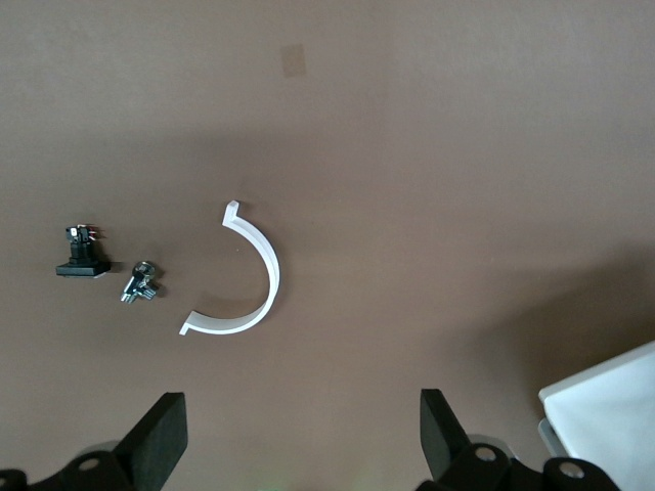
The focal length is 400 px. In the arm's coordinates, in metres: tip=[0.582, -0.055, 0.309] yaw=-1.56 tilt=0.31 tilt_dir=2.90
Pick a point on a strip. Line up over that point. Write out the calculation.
Strip: at (273, 276)
Spot straight below the gripper: (342, 202)
Error right in the picture ≈ -0.083 m
Error up in the picture ≈ -0.088 m
Picture right, in the arm's axes = (cos(yaw), sin(yaw)) = (cos(-1.56), sin(-1.56)) = (0.011, -1.000)
Picture up, in the arm's axes = (-sin(yaw), cos(yaw)) = (1.000, 0.011)
Move = error right × picture right + error up × picture up = -0.083 × (0.011, -1.000) + (-0.088) × (1.000, 0.011) = (-0.089, 0.082) m
Goal = tip + move = (0.582, -0.055) + (-0.089, 0.082) = (0.493, 0.027) m
Length of the move = √((-0.089)² + 0.082²) = 0.121 m
Already lined up (within 0.02 m)? 0.121 ≥ 0.02, so no
